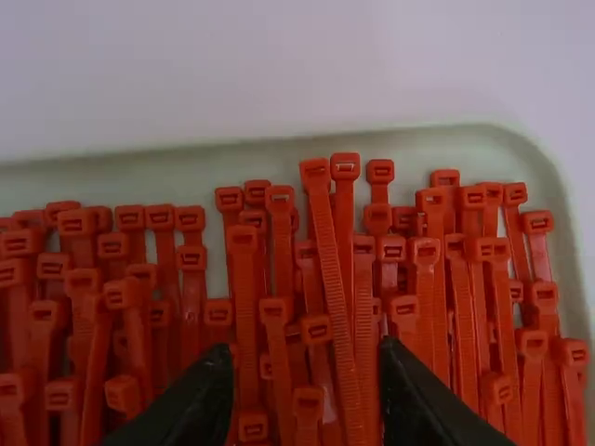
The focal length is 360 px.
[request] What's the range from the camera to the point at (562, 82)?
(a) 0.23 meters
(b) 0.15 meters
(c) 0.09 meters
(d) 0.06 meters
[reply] (b) 0.15 meters
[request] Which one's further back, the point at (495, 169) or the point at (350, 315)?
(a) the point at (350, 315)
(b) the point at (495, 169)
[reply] (b) the point at (495, 169)
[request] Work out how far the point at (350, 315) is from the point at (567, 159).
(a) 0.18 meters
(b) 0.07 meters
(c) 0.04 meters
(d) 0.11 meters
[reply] (d) 0.11 meters
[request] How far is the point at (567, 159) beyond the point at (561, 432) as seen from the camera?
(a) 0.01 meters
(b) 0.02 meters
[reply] (b) 0.02 meters
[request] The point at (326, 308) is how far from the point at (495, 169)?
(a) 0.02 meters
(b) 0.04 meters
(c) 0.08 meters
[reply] (c) 0.08 meters
